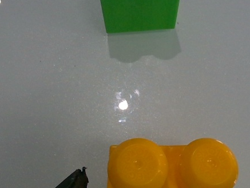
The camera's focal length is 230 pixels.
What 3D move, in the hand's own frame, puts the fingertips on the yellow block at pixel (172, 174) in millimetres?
right: 0 mm; down: 7 mm; forward: 2 mm
